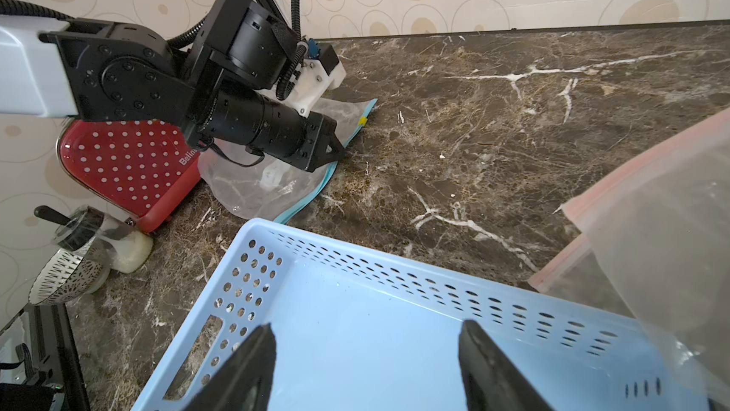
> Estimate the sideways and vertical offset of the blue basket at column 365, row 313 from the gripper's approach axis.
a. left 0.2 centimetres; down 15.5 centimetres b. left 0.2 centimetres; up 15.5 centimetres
a
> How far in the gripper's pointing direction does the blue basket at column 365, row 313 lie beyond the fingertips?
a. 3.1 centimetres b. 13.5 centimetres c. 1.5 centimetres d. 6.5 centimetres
b
